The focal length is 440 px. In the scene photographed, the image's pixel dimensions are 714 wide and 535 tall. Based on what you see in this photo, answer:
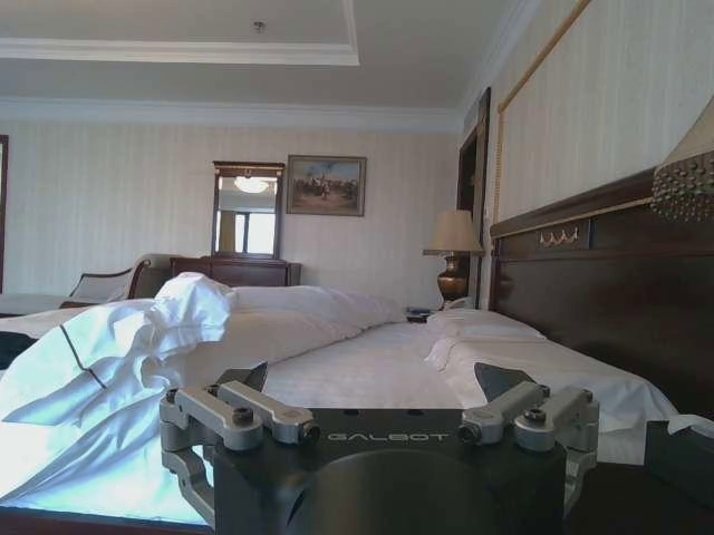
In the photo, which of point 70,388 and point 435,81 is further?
point 435,81

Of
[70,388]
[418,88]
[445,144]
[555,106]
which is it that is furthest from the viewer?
[445,144]

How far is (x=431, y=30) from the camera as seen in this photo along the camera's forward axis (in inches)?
113.83

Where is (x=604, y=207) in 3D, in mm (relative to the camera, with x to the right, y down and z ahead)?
(772, -192, 1329)

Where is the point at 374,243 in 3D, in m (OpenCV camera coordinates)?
(0.223, -0.270, 4.390)

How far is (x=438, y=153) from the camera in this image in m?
4.342

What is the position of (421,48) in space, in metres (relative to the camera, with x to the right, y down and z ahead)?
(0.498, -1.603, 3.133)

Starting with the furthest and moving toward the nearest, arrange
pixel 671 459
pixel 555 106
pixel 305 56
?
pixel 305 56 → pixel 555 106 → pixel 671 459

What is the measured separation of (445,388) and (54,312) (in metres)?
1.641

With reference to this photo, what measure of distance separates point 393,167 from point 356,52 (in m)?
1.300

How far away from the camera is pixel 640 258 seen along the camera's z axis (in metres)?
1.141

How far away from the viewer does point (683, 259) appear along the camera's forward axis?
3.211 feet

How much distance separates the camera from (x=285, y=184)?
174.29 inches

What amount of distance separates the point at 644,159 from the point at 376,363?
100.1 centimetres

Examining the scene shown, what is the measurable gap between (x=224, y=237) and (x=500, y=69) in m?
2.938

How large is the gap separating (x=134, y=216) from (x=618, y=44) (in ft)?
14.485

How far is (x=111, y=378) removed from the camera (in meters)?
0.817

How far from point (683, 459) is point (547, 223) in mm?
1290

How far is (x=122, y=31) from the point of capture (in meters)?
3.284

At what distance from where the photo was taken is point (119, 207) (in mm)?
4522

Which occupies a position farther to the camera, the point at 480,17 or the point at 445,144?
the point at 445,144

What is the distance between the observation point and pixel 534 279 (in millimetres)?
1926

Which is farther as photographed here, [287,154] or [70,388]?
[287,154]
